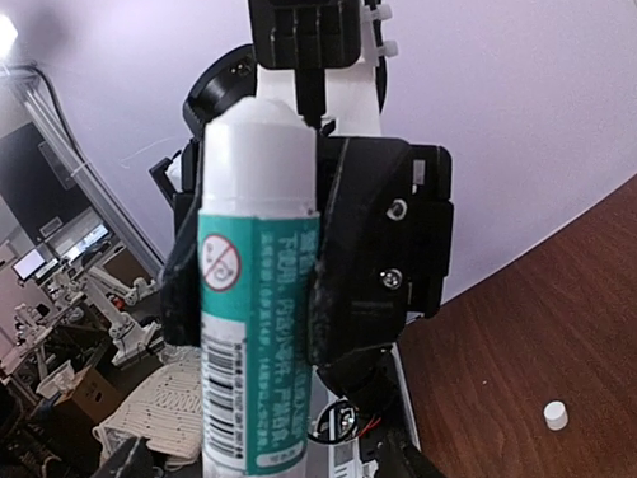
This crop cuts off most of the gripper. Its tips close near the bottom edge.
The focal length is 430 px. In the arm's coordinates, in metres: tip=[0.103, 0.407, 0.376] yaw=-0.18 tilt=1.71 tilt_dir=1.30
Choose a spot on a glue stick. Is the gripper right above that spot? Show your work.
Glue stick: pixel (258, 219)
Spot straight below the gripper: below the picture
Gap right in the picture ≈ 0.032 m
Gap up in the picture ≈ -0.005 m, ignoring height (the point only appears above the landing spot because of the viewpoint)
Picture right, in the arm's axes = (cos(yaw), sin(yaw)) = (cos(-0.18), sin(-0.18)) = (0.984, -0.179)
Picture up, in the arm's axes = (-sin(yaw), cos(yaw)) = (0.179, 0.984)
Move = gap right × picture right + gap up × picture up = 0.032 × (0.984, -0.179) + (-0.005) × (0.179, 0.984) = (0.031, -0.011) m
New position = tip + move = (0.103, 0.407) + (0.031, -0.011) = (0.134, 0.396) m
Length of the move = √(0.031² + (-0.011)²) = 0.033 m
Lined up (within 0.02 m)? 0.033 ≥ 0.02, so no
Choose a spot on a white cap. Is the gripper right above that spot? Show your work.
White cap: pixel (554, 413)
Spot straight below the gripper: below the picture
Gap right in the picture ≈ 0.135 m
Gap up in the picture ≈ 0.213 m
Picture right, in the arm's axes = (cos(yaw), sin(yaw)) = (cos(-0.18), sin(-0.18)) = (0.984, -0.179)
Picture up, in the arm's axes = (-sin(yaw), cos(yaw)) = (0.179, 0.984)
Move = gap right × picture right + gap up × picture up = 0.135 × (0.984, -0.179) + 0.213 × (0.179, 0.984) = (0.171, 0.185) m
New position = tip + move = (0.103, 0.407) + (0.171, 0.185) = (0.274, 0.592) m
Length of the move = √(0.171² + 0.185²) = 0.252 m
Lined up (within 0.02 m)? 0.252 ≥ 0.02, so no
